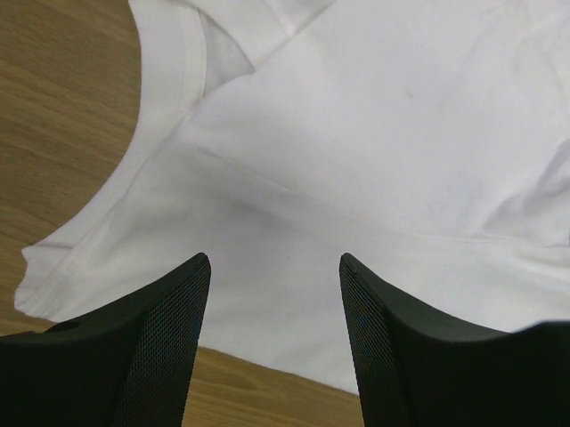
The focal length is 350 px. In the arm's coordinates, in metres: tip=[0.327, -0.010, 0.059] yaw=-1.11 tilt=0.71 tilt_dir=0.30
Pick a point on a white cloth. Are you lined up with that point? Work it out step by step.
White cloth: at (398, 138)
Spot straight below the gripper: (265, 238)
Error right in the image ≈ 0.073 m
Error up in the image ≈ 0.052 m
Image right, in the arm's axes = (cos(yaw), sin(yaw)) = (cos(-1.11), sin(-1.11)) = (0.445, -0.896)
Image up, in the arm's axes = (-sin(yaw), cos(yaw)) = (0.896, 0.445)
Move = error right * image right + error up * image up = 0.073 * (0.445, -0.896) + 0.052 * (0.896, 0.445) = (0.079, -0.042) m
Goal = tip + move = (0.327, -0.010) + (0.079, -0.042) = (0.406, -0.052) m
Distance to move = sqrt(0.079^2 + (-0.042)^2) = 0.089 m
Lined up (within 0.02 m)? 0.089 >= 0.02, so no
